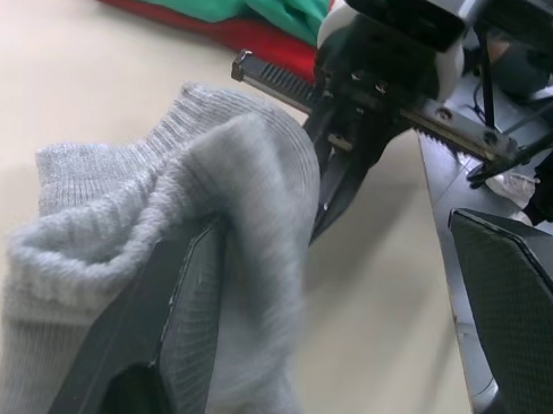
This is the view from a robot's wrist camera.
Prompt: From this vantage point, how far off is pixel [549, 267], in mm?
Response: Pixel [549, 267] sits about 67 millimeters away.

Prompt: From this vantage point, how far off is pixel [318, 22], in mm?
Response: Pixel [318, 22] sits about 281 millimeters away.

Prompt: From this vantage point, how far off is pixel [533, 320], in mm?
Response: Pixel [533, 320] sits about 68 millimeters away.

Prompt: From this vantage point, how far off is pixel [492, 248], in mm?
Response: Pixel [492, 248] sits about 82 millimeters away.

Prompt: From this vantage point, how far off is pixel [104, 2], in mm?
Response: Pixel [104, 2] sits about 249 millimeters away.

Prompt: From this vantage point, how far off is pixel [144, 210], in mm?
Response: Pixel [144, 210] sits about 93 millimeters away.

